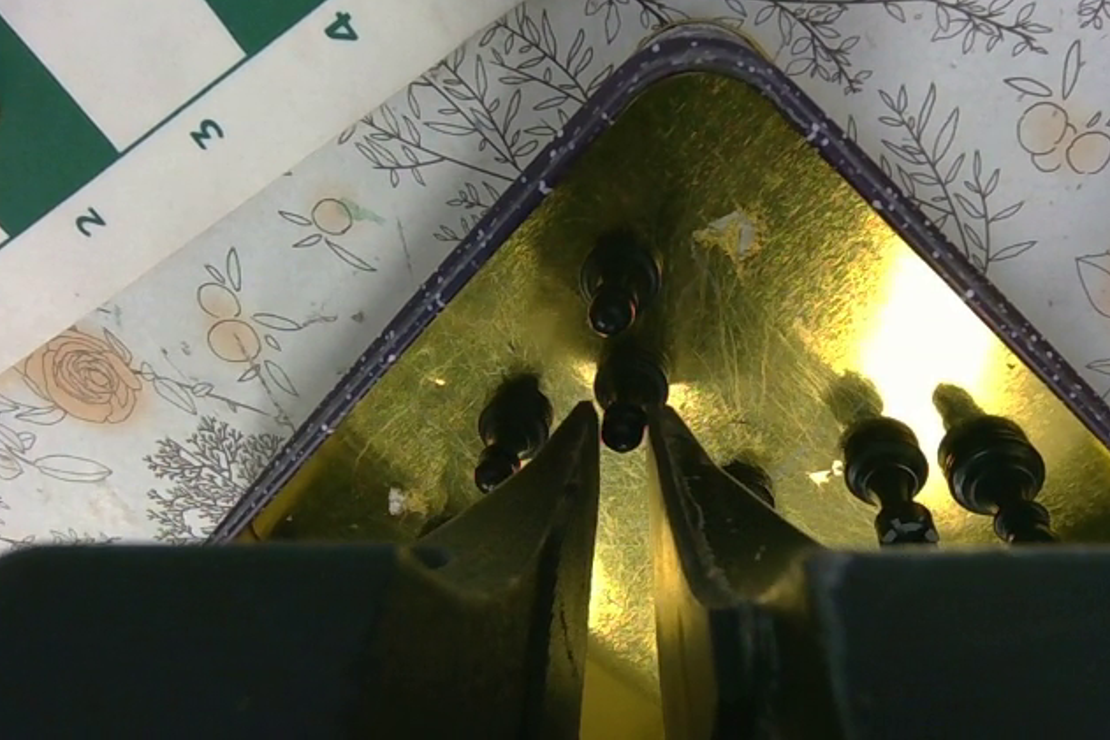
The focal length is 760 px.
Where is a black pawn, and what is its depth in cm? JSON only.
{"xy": [991, 459], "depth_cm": 15.8}
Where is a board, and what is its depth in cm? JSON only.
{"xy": [189, 32], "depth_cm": 14.4}
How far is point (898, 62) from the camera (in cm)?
13.7
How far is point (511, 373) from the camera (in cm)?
16.8
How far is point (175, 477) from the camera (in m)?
0.19
